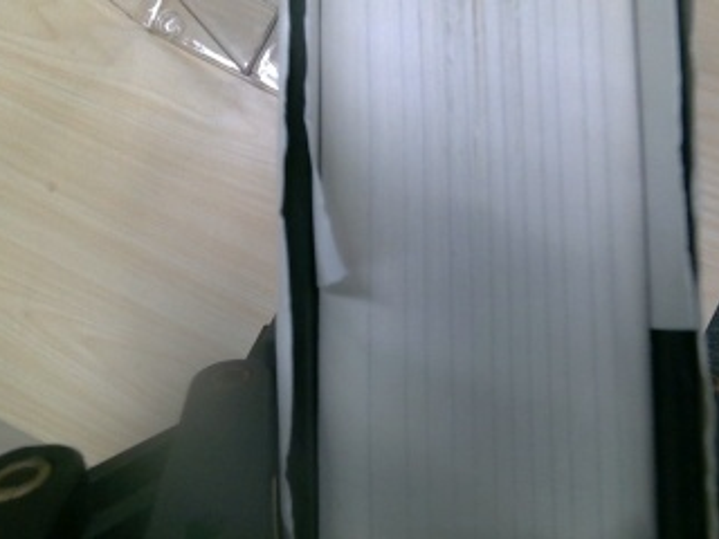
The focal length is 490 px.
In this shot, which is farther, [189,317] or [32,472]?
[189,317]

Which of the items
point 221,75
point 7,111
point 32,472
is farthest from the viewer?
point 7,111

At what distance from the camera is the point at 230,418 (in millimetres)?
70

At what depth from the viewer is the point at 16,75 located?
1.056 feet

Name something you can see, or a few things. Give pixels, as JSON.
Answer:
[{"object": "white page block", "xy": [479, 270]}]

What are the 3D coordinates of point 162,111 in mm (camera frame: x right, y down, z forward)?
(-121, -98, 309)

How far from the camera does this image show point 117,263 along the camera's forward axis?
31.6 centimetres

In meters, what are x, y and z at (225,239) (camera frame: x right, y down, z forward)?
(-0.081, -0.019, 0.306)

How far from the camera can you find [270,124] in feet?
0.982

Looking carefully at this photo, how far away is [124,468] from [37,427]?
31.8 centimetres

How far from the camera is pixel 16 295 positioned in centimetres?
32.5

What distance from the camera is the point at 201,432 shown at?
6.8 centimetres

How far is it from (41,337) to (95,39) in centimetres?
19.1

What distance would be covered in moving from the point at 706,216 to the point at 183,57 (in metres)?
0.324

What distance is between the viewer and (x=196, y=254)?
30.8 centimetres

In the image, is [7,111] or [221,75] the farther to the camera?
[7,111]

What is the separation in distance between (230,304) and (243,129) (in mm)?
107

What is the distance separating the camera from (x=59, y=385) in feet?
1.057
